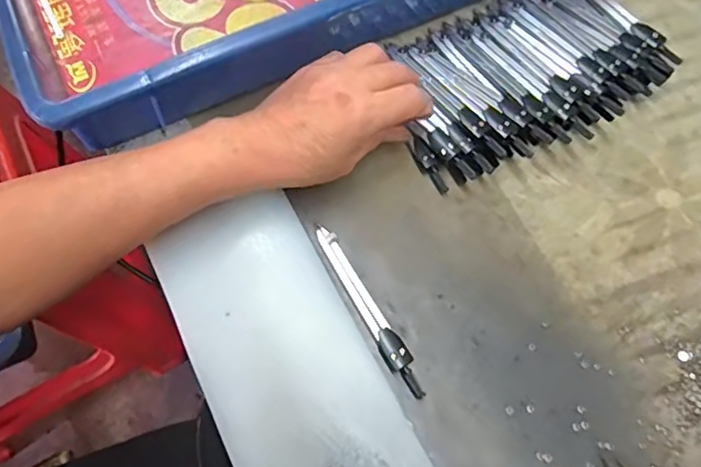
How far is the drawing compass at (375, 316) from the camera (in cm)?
34.0
